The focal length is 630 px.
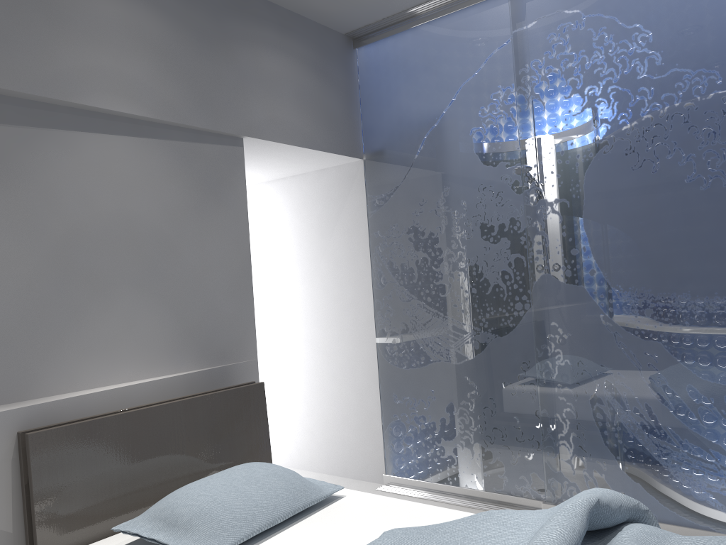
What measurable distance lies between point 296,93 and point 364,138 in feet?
1.91

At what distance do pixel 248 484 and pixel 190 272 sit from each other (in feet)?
3.44

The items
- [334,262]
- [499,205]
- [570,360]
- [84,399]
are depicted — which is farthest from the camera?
[334,262]

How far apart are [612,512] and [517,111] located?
2061 mm

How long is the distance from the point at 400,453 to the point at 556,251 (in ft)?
5.02

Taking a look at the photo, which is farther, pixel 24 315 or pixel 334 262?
pixel 334 262

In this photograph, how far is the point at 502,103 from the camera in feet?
10.7

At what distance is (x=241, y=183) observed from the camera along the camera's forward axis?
10.2 ft

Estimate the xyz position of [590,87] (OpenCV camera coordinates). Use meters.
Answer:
(1.07, -0.87, 2.96)

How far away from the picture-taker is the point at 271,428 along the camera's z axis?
4.46 meters

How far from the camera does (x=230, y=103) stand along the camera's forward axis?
3035 mm

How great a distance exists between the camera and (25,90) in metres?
2.26

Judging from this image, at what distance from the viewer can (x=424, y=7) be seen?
3505 mm

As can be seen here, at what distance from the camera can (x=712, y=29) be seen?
2641mm

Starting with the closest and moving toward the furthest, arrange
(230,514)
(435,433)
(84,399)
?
1. (230,514)
2. (84,399)
3. (435,433)

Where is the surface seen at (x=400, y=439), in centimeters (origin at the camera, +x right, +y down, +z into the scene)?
(23, 99, 373)

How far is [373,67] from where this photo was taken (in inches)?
149

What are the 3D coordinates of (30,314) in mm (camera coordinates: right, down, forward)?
(-1208, 153, 2281)

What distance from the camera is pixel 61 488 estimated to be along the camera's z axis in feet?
6.89

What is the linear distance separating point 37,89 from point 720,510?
320 cm

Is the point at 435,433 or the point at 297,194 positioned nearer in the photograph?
the point at 435,433

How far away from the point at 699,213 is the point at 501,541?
1.70 meters

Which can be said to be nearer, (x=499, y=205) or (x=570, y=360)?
(x=570, y=360)
